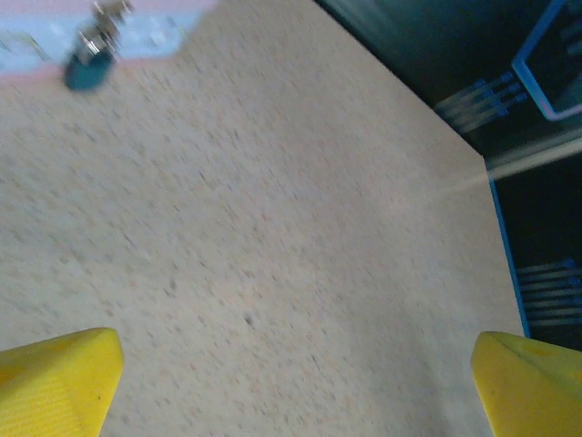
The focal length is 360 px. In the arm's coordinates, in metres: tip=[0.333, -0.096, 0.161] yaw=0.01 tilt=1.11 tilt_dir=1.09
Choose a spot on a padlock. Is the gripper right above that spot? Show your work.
Padlock: pixel (89, 58)
Where the gripper would land: (108, 364)
Error right in the image ~ -0.057 m
Error up in the image ~ 0.162 m
Image right, in the arm's axes = (cos(yaw), sin(yaw)) = (cos(0.01), sin(0.01)) = (1.000, 0.010)
Image up, in the arm's axes = (-sin(yaw), cos(yaw)) = (-0.010, 1.000)
Move = error right * image right + error up * image up = -0.057 * (1.000, 0.010) + 0.162 * (-0.010, 1.000) = (-0.059, 0.161) m
Target = tip + move = (0.333, -0.096) + (-0.059, 0.161) = (0.274, 0.065) m
Length of the move = sqrt((-0.059)**2 + 0.161**2) = 0.171 m
Lined up (within 0.02 m)? 0.171 >= 0.02, so no
